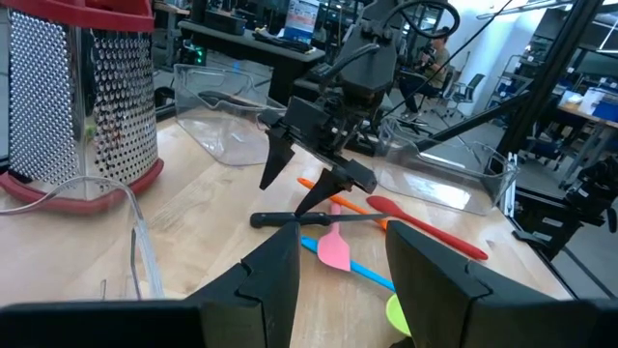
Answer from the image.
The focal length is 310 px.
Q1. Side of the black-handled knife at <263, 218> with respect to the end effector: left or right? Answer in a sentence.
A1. Compared with the jaws, the black-handled knife at <263, 218> is off to the left.

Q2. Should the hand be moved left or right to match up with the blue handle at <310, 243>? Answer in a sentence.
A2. With respect to the fingers, the blue handle at <310, 243> is located on the left.

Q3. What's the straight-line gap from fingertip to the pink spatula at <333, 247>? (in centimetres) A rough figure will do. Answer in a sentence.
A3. Measured from the fingertips, the pink spatula at <333, 247> is 26 cm away.

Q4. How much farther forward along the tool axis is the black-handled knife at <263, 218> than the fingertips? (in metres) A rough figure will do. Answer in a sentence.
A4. The forward distance from the fingertips along the gripper's pointing direction to the black-handled knife at <263, 218> is 0.25 m.

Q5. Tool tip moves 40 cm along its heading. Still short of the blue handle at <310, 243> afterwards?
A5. No

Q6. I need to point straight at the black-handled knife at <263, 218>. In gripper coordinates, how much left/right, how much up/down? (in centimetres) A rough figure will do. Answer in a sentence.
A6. The sideways and vertical offset from the gripper's axis to the black-handled knife at <263, 218> is 7 cm to the left and 12 cm down.

